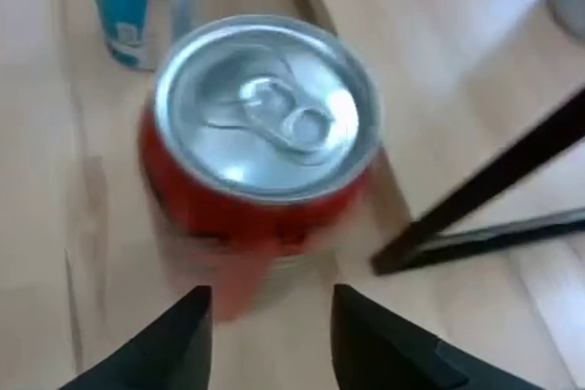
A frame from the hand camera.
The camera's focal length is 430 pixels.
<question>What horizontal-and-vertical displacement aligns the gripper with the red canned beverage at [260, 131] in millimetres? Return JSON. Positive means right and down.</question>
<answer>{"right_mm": -5, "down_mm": -43}</answer>
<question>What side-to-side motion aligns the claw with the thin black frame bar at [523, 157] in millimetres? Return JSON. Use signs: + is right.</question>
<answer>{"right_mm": 69}</answer>
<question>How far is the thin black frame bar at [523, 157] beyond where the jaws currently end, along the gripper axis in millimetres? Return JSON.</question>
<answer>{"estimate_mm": 23}</answer>
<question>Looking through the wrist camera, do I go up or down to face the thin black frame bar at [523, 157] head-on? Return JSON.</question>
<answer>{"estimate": "up"}</answer>
